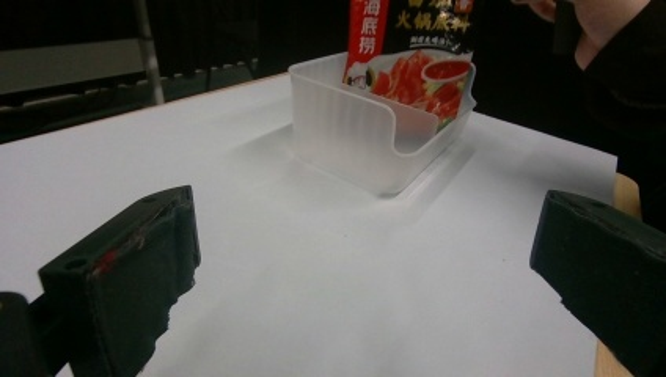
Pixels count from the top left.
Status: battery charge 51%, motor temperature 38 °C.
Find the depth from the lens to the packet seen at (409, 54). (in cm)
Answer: 38
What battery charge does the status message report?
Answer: The status message reports a battery charge of 51%.
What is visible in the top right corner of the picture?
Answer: Part of a person's hand
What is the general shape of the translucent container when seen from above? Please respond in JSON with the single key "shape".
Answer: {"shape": "rectangular"}
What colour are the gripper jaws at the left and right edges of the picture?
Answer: The gripper jaws are a very dark, nearly black colour.
